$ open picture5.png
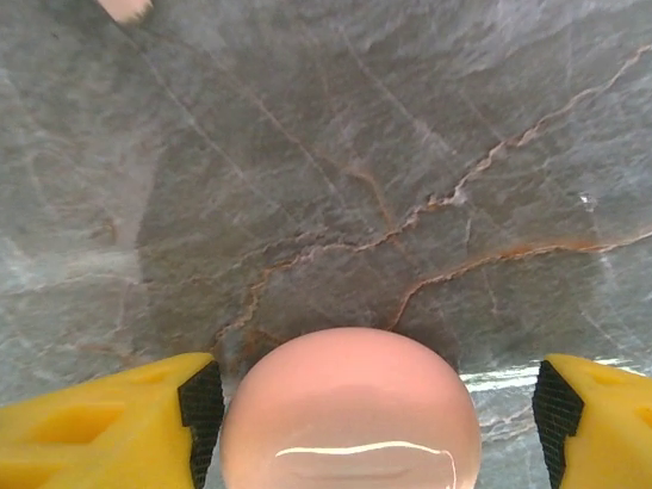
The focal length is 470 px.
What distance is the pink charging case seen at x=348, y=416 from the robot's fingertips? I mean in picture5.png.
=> I'd put it at 1.6 cm.
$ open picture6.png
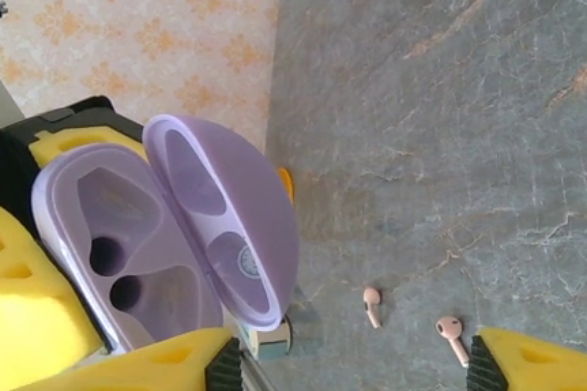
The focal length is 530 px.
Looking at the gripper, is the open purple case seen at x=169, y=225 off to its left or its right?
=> It's left for the open purple case seen at x=169, y=225.
